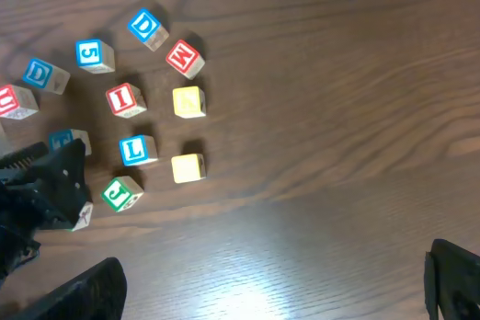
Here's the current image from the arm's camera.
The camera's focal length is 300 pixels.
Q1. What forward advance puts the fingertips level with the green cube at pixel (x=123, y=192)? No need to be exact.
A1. Approx. 23 centimetres

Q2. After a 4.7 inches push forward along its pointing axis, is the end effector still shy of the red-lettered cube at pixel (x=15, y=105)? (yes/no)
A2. Yes

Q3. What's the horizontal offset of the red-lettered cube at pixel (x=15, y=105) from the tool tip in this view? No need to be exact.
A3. Left 30 centimetres

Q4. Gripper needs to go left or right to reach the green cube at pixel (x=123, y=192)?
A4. Left

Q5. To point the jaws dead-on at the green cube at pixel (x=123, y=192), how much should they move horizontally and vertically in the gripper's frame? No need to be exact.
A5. Left 17 centimetres and down 10 centimetres

